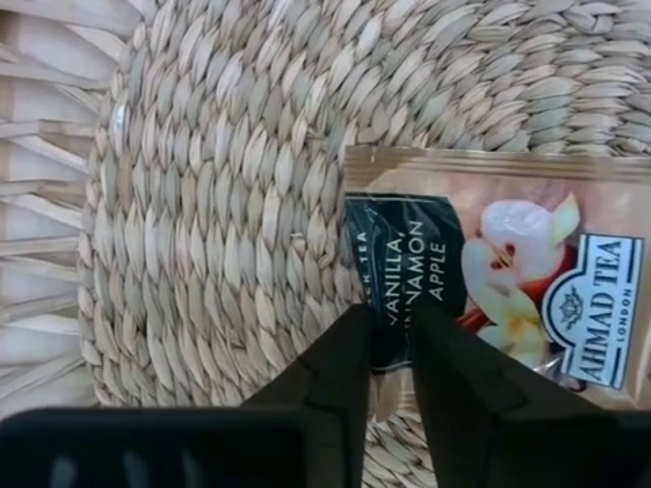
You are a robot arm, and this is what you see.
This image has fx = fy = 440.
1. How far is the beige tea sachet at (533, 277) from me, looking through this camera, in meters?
Close to 0.105 m.
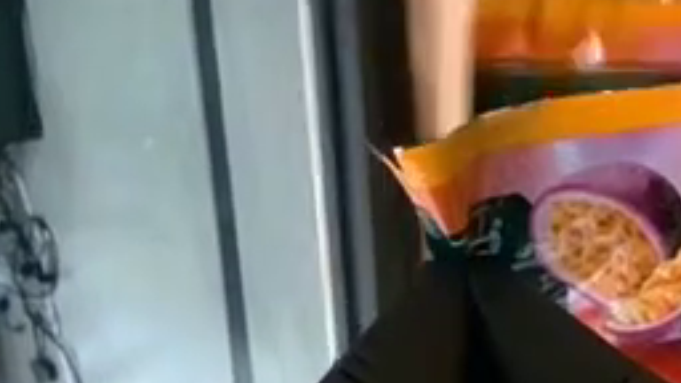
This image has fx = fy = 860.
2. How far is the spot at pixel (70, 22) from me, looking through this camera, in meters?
Close to 2.213 m.
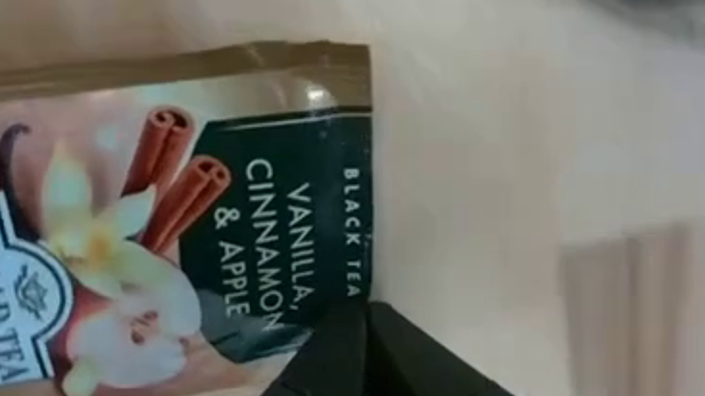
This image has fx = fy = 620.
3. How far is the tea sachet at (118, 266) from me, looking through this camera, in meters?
Close to 0.091 m.
